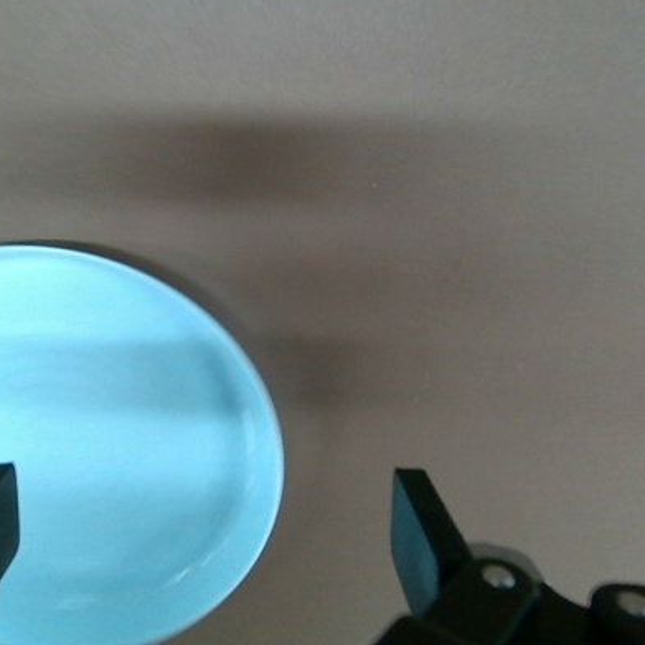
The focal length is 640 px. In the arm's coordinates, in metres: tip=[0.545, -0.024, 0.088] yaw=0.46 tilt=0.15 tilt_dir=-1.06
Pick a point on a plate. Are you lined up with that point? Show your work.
Plate: at (60, 363)
Spot straight below the gripper: (221, 349)
Gap right in the image ≈ -0.063 m
Gap up in the image ≈ -0.006 m
Image right, in the arm's axes = (cos(yaw), sin(yaw)) = (cos(0.46), sin(0.46)) = (0.896, 0.444)
Image up, in the arm's axes = (-sin(yaw), cos(yaw)) = (-0.444, 0.896)
Move = gap right * image right + gap up * image up = -0.063 * (0.896, 0.444) + (-0.006) * (-0.444, 0.896) = (-0.054, -0.033) m
Goal = tip + move = (0.545, -0.024) + (-0.054, -0.033) = (0.491, -0.057) m
Distance to move = sqrt((-0.054)^2 + (-0.033)^2) = 0.063 m
Lined up (within 0.02 m)? 0.063 >= 0.02, so no
